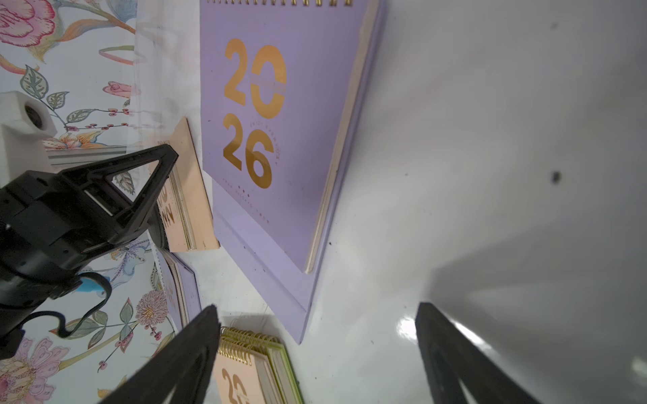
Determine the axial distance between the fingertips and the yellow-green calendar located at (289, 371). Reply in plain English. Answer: The along-axis distance from the fingertips to the yellow-green calendar located at (289, 371) works out to 0.047 meters.
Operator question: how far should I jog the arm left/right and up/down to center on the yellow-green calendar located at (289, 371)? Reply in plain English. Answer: Aligning the claw with the yellow-green calendar located at (289, 371) in the gripper frame takes 0.024 meters to the left and 0.125 meters down.
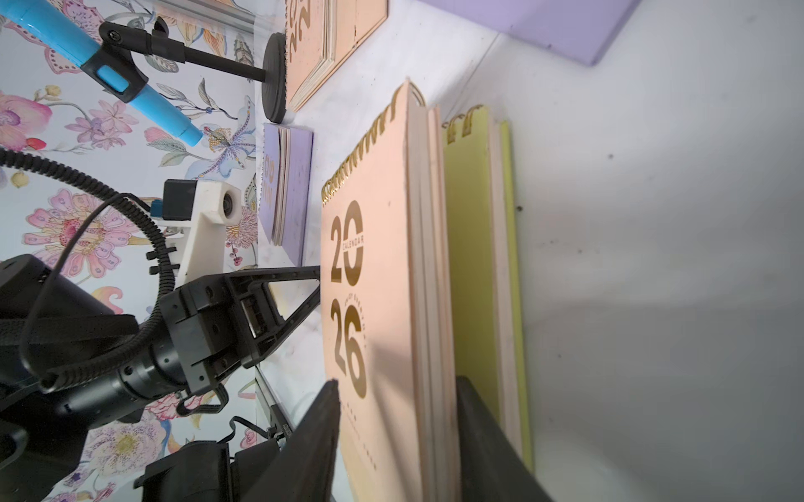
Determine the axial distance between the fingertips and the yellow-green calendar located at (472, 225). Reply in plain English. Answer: The along-axis distance from the fingertips to the yellow-green calendar located at (472, 225) works out to 0.035 meters.
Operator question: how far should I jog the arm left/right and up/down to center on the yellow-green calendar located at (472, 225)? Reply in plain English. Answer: Aligning the claw with the yellow-green calendar located at (472, 225) in the gripper frame takes 0.029 meters to the right and 0.045 meters up.
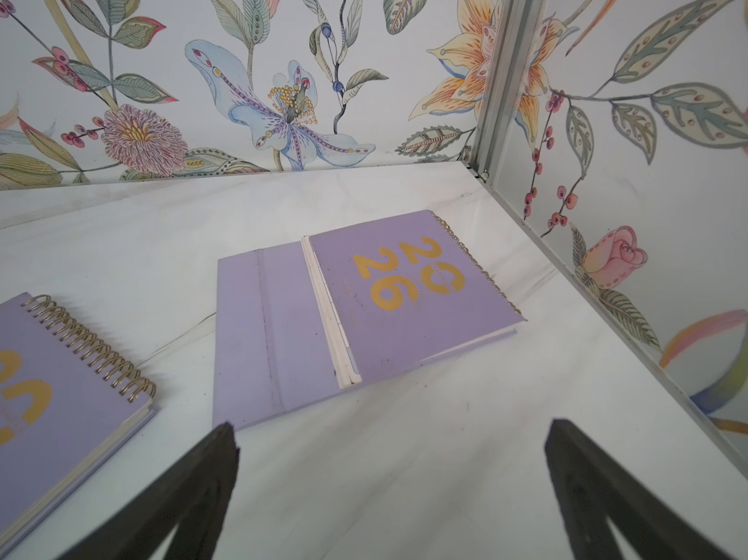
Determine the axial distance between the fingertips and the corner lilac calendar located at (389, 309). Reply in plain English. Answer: The along-axis distance from the fingertips to the corner lilac calendar located at (389, 309) works out to 0.137 meters.
